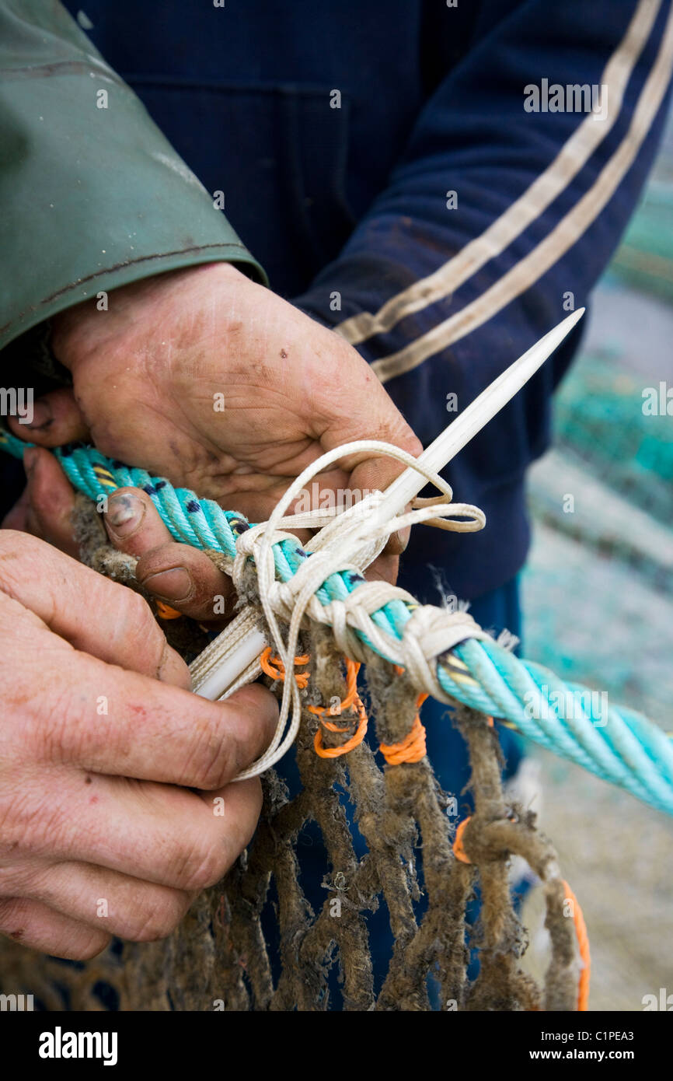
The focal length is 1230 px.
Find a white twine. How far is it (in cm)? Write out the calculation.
Position in the image: (350, 612)
Edge pixels: (237, 778), (441, 479)
Span in the image = √((441 − 237)² + (778 − 479)²) = 362 px
True span ≈ 9.0 cm
Depth = focal length × true span ÷ span in the image = 1230 × 9.0 ÷ 362 = 30.6 cm
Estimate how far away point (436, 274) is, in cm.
42.1
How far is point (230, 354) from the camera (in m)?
0.347
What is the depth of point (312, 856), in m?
0.429
